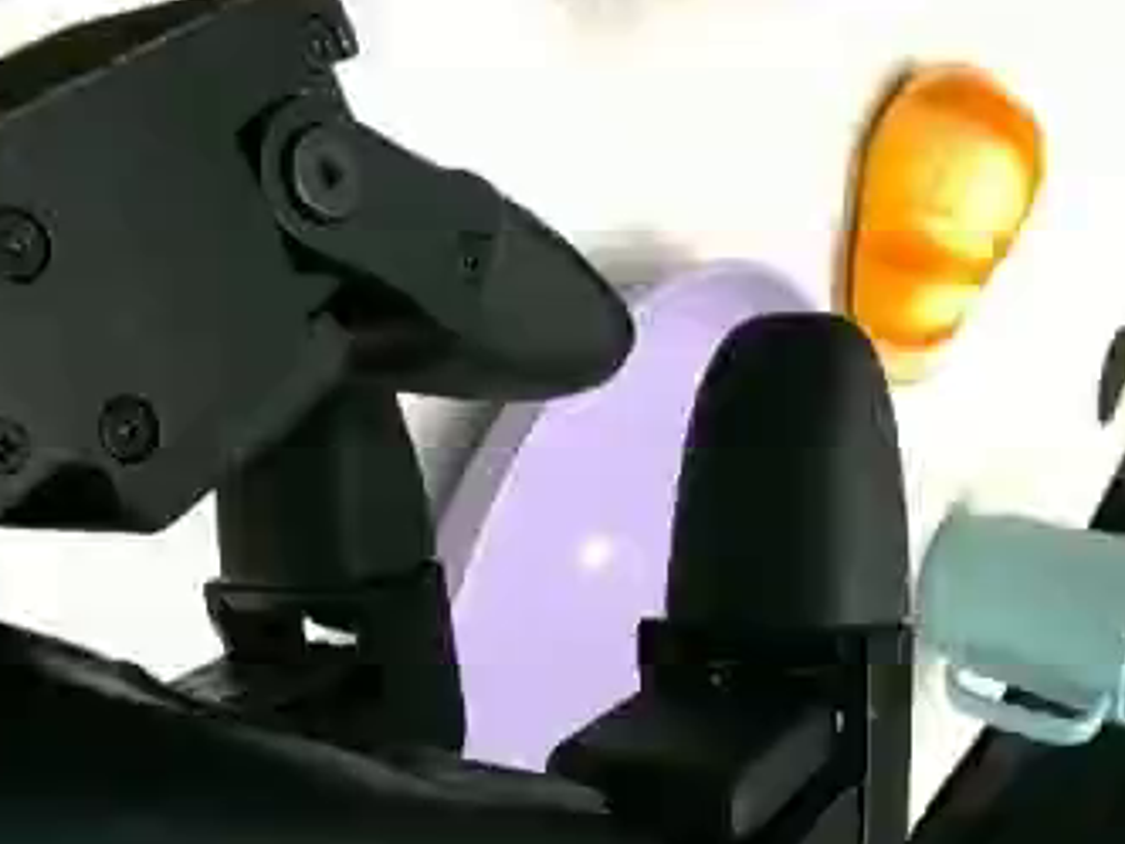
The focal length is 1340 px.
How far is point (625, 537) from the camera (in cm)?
34.8
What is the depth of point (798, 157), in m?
0.398
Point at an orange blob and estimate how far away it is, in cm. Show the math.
Position in the image: (940, 205)
Endpoints: (850, 163), (1002, 265)
Apparent span = √((1002 - 850)² + (265 - 163)²) = 183 px
Physical span ≈ 6.1 cm
Depth = focal length × physical span / apparent span = 1340 × 6.1 / 183 = 44.7 cm
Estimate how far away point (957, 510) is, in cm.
59.4
